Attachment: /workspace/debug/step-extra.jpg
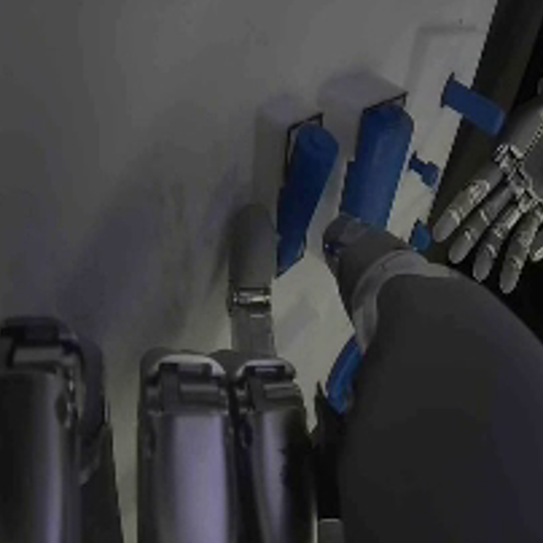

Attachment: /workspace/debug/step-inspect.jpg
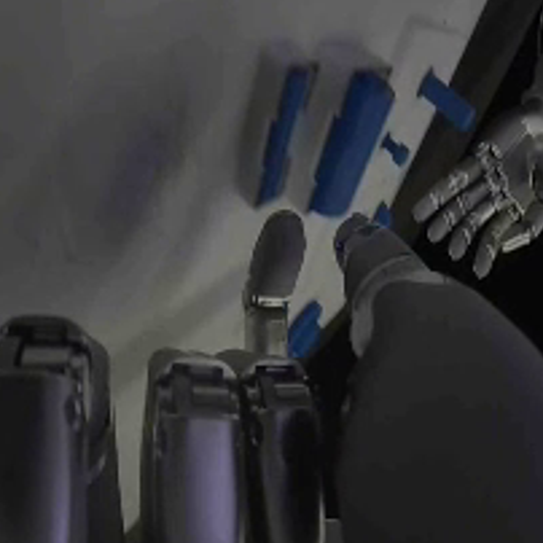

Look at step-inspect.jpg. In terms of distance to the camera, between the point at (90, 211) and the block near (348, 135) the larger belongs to the block near (348, 135).
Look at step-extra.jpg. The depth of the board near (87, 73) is 7.1 cm.
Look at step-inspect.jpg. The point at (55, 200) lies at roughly 9.3 cm from the camera.
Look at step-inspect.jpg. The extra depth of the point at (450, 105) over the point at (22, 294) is 13.0 cm.
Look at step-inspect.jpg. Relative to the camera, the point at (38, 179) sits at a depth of 8.5 cm.
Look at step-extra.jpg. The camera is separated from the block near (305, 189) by 12.0 cm.
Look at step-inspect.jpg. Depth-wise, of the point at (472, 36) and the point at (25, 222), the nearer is the point at (25, 222).
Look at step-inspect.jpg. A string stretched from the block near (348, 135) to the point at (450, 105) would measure 12.5 cm.
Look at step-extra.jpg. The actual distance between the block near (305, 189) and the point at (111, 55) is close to 6.9 cm.
